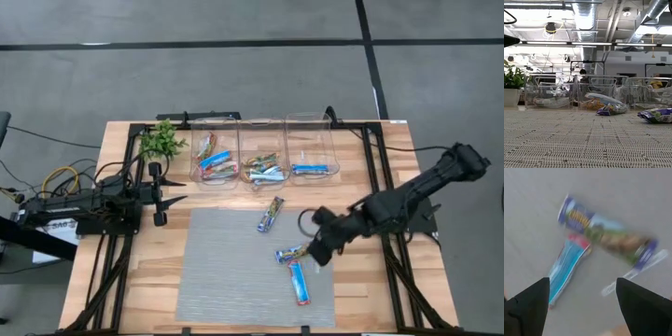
can u tell if the blue bar @ column 567, row 267 is left or right of gripper

left

How far does the hand need to go straight ahead to be even with the blue bar @ column 567, row 267, in centimeters? Round it.

12cm

